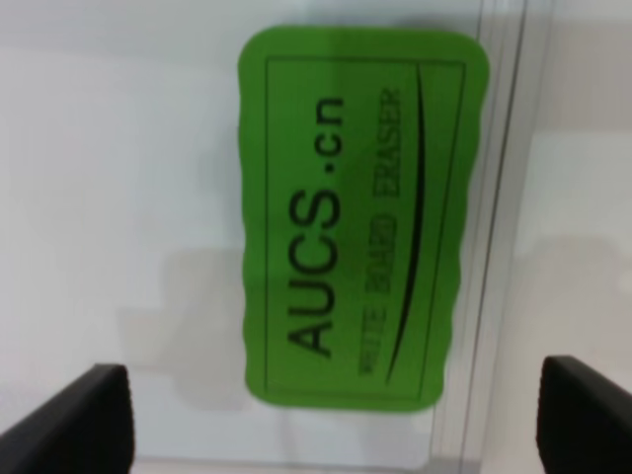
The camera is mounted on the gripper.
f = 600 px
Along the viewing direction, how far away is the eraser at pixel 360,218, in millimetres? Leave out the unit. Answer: 170
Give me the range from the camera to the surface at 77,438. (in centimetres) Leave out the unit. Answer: 8.6
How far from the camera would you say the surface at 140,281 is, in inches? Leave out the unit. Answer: 7.9
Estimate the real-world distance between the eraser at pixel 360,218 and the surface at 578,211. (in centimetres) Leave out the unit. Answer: 7.5
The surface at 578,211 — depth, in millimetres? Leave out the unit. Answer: 193
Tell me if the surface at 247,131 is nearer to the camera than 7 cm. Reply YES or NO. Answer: NO
